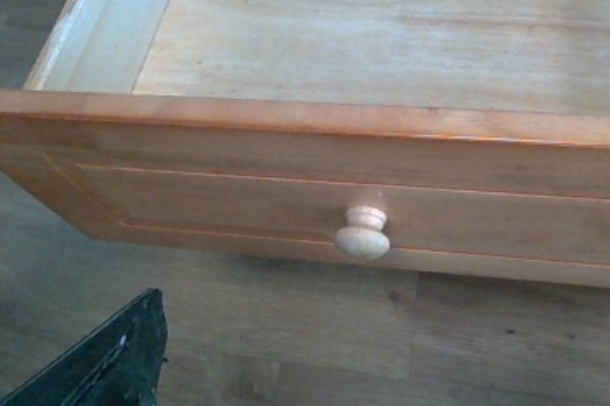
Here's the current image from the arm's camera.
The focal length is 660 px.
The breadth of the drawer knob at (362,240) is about 0.8 in.
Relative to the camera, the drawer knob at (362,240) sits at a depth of 11.2 in.
